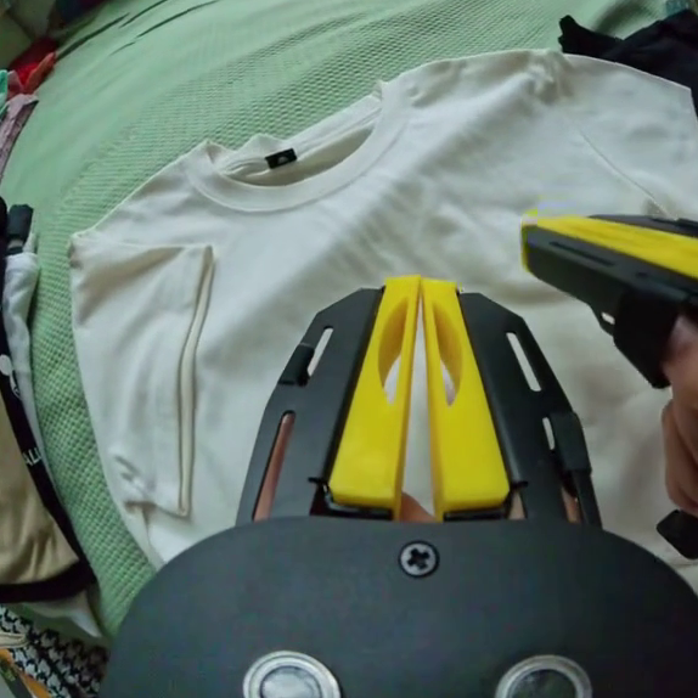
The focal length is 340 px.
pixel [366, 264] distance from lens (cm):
22
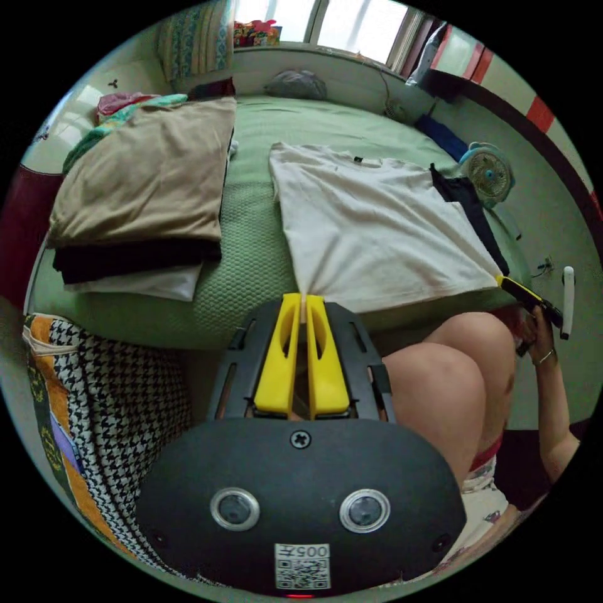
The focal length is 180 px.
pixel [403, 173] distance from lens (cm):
37
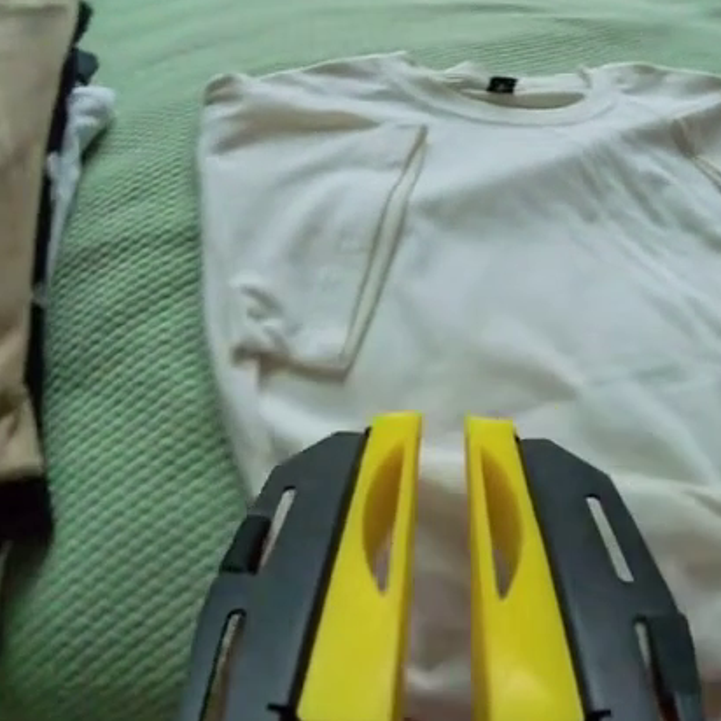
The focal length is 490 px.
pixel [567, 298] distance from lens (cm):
26
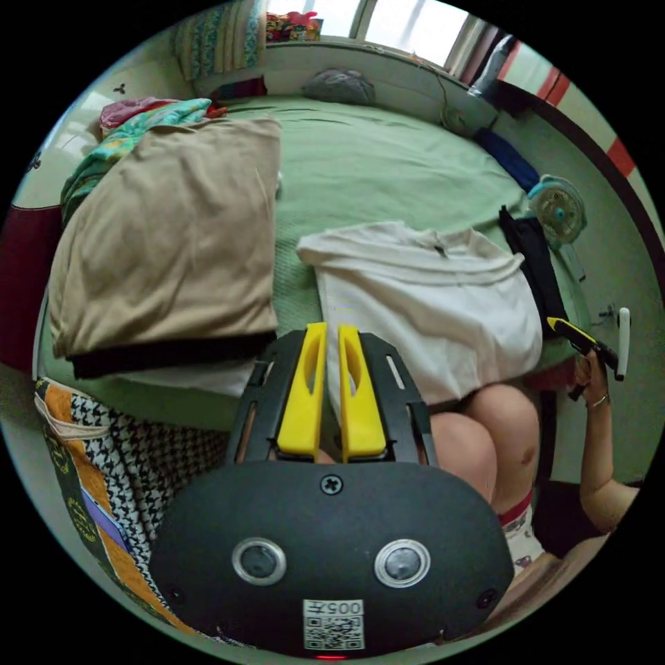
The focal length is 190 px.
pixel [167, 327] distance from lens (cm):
15
